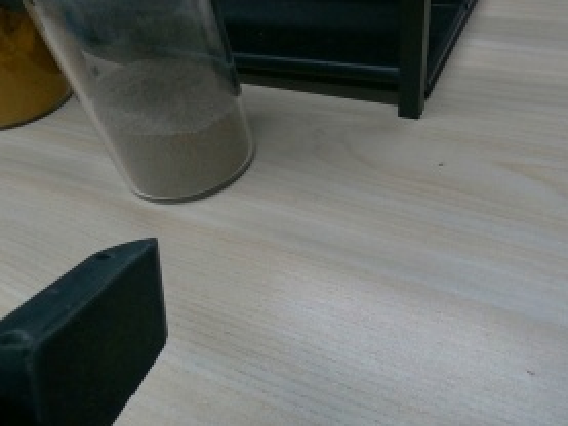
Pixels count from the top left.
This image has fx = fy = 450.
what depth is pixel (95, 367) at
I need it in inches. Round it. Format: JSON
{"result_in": 3}
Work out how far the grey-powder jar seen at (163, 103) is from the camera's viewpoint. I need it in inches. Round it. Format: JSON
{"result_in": 8}
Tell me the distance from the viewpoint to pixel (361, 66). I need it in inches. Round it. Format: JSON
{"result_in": 11}
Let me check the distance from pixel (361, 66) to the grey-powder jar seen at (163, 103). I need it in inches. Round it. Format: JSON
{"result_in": 5}
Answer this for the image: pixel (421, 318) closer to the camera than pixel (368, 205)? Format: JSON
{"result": true}
